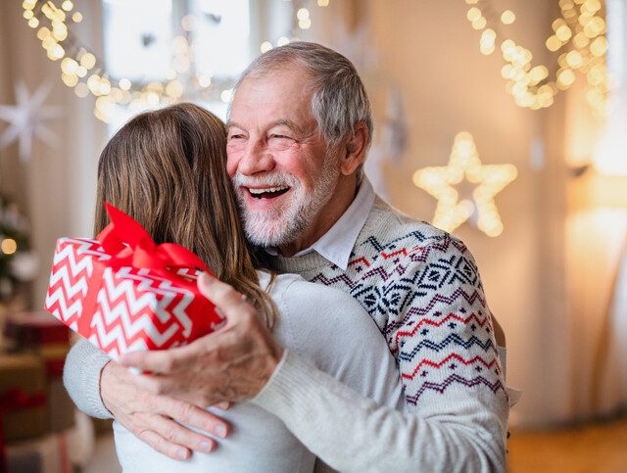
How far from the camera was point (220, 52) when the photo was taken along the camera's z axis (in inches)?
162

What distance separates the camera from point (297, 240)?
168 cm

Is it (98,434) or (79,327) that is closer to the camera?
(79,327)

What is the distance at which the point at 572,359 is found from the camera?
15.5 ft

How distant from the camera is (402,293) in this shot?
1.46 meters

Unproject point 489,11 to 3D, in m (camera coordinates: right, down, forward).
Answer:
(1.03, -1.32, 4.53)

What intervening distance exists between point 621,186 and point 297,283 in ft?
13.3

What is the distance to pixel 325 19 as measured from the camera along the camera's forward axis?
430 cm

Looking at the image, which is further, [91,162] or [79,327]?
[91,162]

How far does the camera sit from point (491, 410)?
4.25ft

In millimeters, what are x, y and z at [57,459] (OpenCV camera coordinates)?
(-1220, 1064, 3693)

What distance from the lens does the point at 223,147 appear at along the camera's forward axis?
4.91ft

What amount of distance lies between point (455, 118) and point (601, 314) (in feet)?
5.08

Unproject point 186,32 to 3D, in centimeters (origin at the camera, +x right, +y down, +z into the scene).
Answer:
(-65, -104, 396)

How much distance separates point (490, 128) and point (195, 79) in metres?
1.80

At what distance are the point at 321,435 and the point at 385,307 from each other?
42cm

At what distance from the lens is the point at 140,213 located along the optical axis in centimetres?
134

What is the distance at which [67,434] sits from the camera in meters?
3.73

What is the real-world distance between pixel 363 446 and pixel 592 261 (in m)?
4.01

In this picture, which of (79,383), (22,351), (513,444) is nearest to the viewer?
(79,383)

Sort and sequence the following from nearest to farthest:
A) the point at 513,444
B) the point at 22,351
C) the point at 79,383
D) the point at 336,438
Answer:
the point at 336,438 → the point at 79,383 → the point at 22,351 → the point at 513,444

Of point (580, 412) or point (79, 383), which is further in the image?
point (580, 412)

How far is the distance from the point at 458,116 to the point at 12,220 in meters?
2.54
